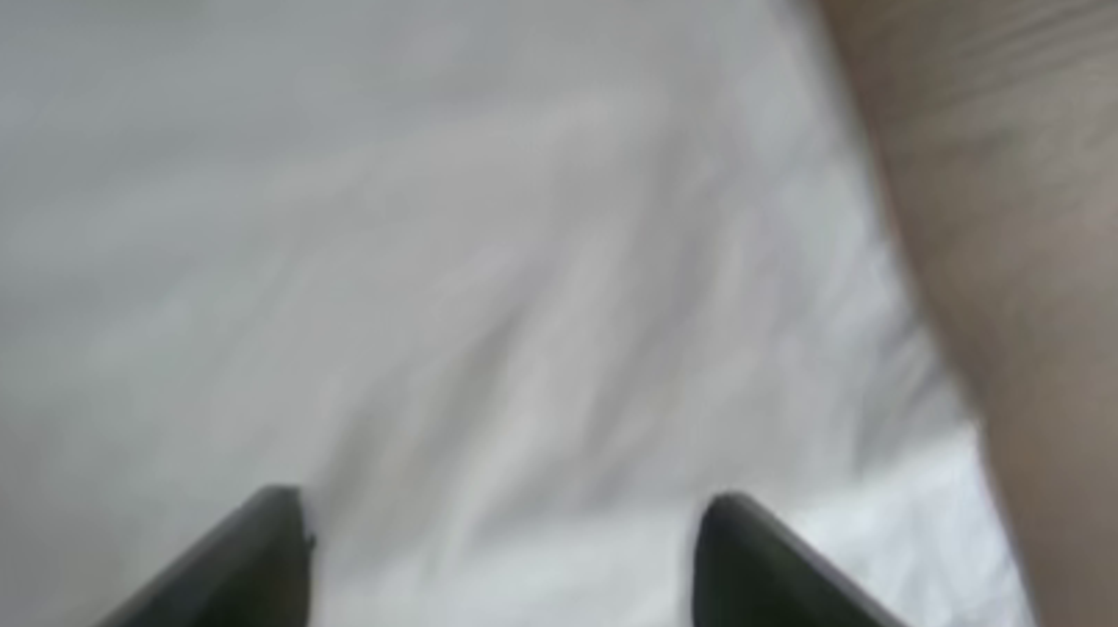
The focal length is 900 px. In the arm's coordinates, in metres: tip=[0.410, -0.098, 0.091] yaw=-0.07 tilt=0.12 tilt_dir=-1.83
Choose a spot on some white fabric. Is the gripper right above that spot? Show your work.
White fabric: at (234, 115)
Spot straight below the gripper: (513, 120)
Error right in the picture ~ -0.056 m
Error up in the picture ~ 0.001 m
Picture right, in the arm's axes = (cos(yaw), sin(yaw)) = (cos(-0.07), sin(-0.07)) = (0.998, -0.070)
Picture up, in the arm's axes = (-sin(yaw), cos(yaw)) = (0.070, 0.998)
Move = error right * picture right + error up * picture up = -0.056 * (0.998, -0.070) + 0.001 * (0.070, 0.998) = (-0.056, 0.005) m
Target = tip + move = (0.410, -0.098) + (-0.056, 0.005) = (0.354, -0.093) m
Length of the move = sqrt((-0.056)**2 + 0.005**2) = 0.056 m
Lined up (within 0.02 m)? 0.056 >= 0.02, so no
